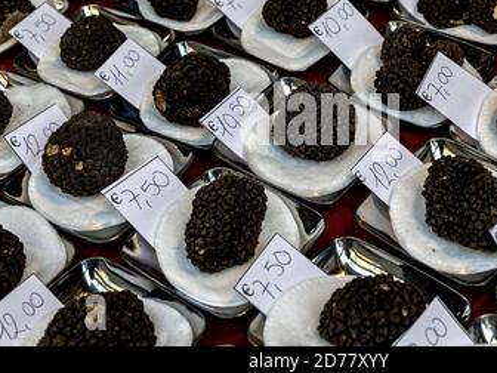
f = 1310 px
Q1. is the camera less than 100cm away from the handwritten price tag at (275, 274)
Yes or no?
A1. Yes.

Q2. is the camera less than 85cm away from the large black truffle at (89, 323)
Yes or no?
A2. Yes.

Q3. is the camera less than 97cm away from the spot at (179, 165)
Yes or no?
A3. Yes.

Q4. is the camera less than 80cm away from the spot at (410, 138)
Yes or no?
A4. Yes.

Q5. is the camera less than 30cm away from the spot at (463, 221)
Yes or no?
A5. No.

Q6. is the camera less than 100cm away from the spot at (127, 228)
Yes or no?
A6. Yes.

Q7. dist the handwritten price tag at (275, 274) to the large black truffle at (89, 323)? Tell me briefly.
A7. Best guess: 7.8cm.

